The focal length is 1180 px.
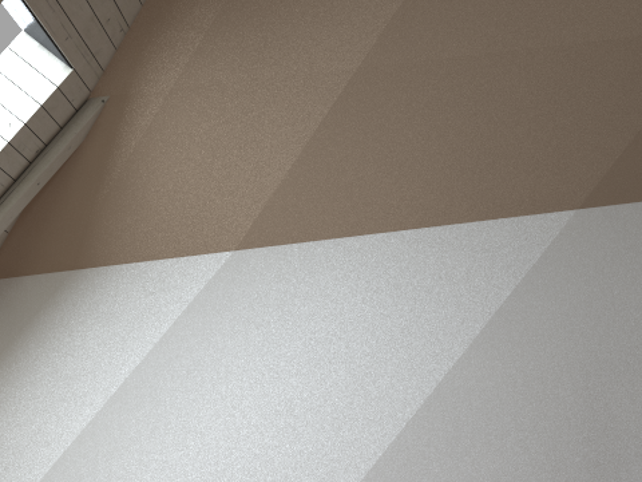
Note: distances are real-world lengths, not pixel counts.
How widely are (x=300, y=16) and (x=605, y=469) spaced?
1.51 m

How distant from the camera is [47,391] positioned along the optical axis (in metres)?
3.38

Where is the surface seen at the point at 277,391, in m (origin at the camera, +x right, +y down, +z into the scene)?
(-0.12, 0.43, 3.34)

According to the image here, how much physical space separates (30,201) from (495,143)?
131cm

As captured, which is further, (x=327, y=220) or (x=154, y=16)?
(x=327, y=220)

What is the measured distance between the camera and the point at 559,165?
3.35 meters

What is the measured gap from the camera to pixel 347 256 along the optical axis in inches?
134

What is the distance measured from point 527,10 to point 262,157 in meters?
0.83

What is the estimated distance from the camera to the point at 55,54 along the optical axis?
3019 millimetres

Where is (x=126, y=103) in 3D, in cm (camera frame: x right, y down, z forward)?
(-52, -37, 324)

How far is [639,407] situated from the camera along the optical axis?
3.28m

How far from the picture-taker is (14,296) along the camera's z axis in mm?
3435

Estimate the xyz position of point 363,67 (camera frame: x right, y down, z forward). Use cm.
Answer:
(12, -47, 322)

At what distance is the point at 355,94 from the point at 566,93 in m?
0.59

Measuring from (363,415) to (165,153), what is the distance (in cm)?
91

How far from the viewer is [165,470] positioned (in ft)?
10.9

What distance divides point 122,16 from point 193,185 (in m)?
0.51

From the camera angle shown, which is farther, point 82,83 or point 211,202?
point 211,202

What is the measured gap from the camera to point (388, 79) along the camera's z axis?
324cm

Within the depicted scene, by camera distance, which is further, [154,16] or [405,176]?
[405,176]

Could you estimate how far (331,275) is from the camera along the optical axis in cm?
340
